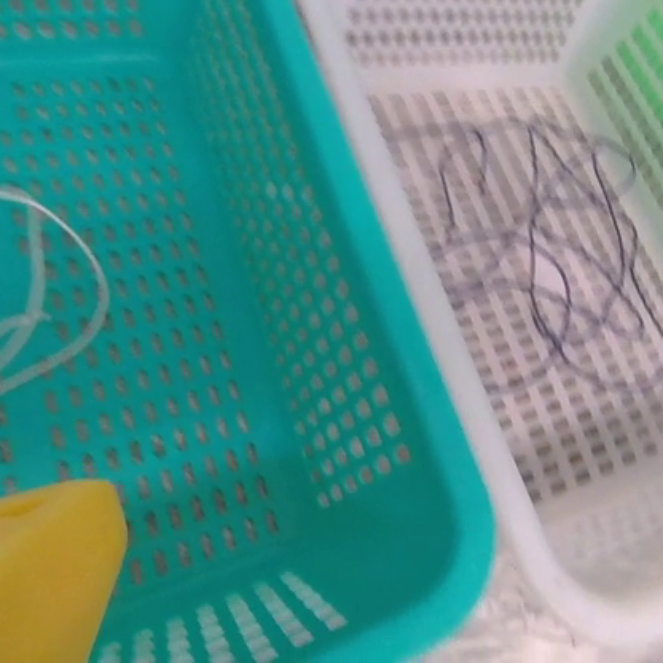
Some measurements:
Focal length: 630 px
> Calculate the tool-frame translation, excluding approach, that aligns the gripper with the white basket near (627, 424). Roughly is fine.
It's 11 cm to the right and 15 cm down.
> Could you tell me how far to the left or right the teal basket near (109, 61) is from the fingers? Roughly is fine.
Best guess: 18 cm to the left.
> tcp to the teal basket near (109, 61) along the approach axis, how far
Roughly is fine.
About 29 cm.
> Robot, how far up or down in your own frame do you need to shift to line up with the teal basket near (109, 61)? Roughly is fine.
Jog 3 cm up.
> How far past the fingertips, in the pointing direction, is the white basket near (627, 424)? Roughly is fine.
About 21 cm along the axis.
